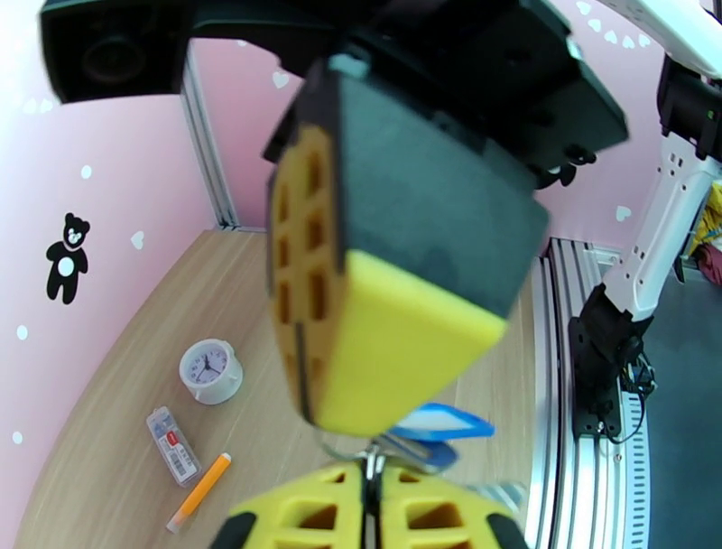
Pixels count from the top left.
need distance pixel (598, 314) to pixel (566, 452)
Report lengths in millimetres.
roughly 169 mm
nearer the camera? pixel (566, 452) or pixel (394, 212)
It looks like pixel (394, 212) is nearer.
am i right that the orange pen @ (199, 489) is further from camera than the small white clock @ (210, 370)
no
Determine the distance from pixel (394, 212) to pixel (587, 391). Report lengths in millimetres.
It comes to 477 mm.
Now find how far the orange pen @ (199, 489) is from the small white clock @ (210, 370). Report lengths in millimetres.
Straight line: 173 mm.
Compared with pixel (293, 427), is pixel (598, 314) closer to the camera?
yes
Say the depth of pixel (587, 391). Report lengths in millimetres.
Somewhere near 415 mm.
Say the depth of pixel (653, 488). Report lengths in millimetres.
It's about 300 mm away.
